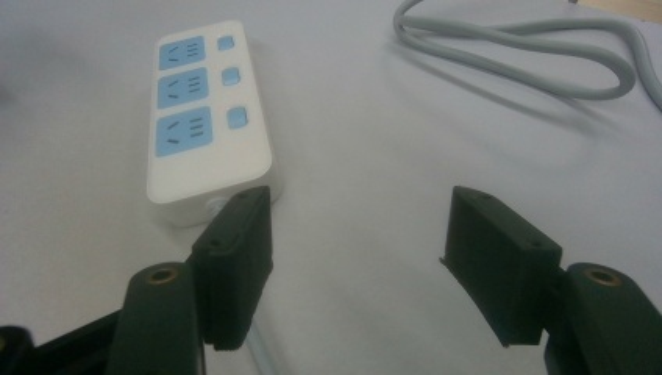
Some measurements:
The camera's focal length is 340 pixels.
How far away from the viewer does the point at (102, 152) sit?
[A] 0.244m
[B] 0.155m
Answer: [A] 0.244m
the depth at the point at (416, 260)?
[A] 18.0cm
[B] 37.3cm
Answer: [A] 18.0cm
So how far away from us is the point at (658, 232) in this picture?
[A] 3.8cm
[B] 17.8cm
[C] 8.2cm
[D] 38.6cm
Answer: [B] 17.8cm
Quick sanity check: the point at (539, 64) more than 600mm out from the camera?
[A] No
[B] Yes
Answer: [A] No
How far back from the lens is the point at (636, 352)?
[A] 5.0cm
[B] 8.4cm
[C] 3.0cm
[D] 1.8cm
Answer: [A] 5.0cm
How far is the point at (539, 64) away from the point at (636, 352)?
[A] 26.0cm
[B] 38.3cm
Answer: [A] 26.0cm
